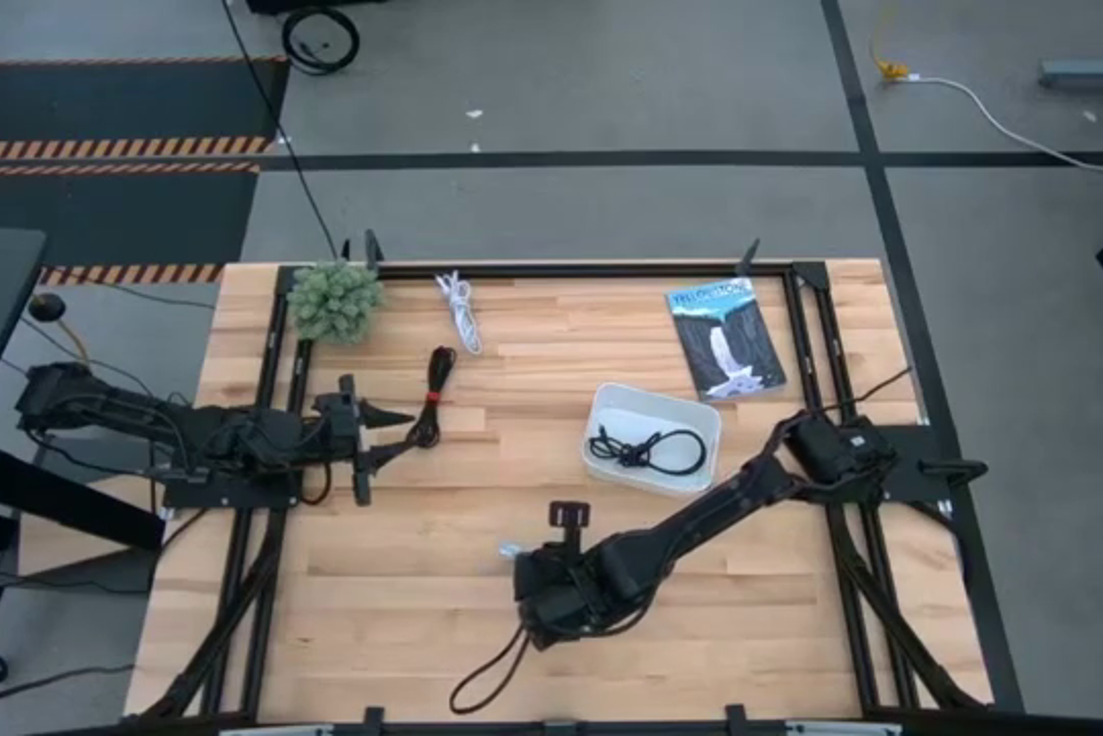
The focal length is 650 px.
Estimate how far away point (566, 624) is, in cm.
71.5
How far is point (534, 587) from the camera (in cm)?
80.1
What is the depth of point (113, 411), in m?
0.820
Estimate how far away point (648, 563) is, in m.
0.686
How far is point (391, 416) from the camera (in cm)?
92.5
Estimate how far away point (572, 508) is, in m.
0.855
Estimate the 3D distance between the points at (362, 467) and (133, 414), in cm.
29.3
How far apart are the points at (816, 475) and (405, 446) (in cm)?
53.2
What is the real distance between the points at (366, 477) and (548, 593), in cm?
29.3
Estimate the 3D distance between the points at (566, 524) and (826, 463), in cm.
33.2
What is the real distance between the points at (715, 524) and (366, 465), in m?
0.466
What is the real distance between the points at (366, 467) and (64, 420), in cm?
39.0
